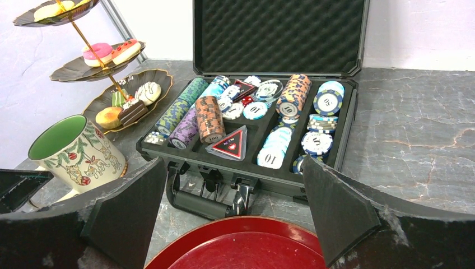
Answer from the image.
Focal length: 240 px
What's the straight-line gap from fingertip to the red tray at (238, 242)?

19.2 cm

Given the gripper's current pointing direction, how far ahead of the fingertips is the black case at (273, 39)?

34.3 cm

So is the black case left of the fingers, or right of them?

right

